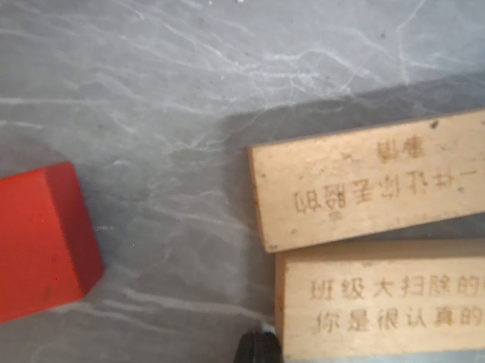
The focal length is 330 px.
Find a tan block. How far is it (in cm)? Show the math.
Position in the image: (394, 176)
Edges: (390, 124), (406, 225)
Size in pixels = sqrt((406 - 390)^2 + (225 - 124)^2) = 102 px
True size ≈ 2.4 cm
Distance = focal length * true size / size in pixels = 330 * 2.4 / 102 = 7.8 cm
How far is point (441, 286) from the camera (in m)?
0.087
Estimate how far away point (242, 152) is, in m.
0.092
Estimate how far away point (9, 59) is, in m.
0.084
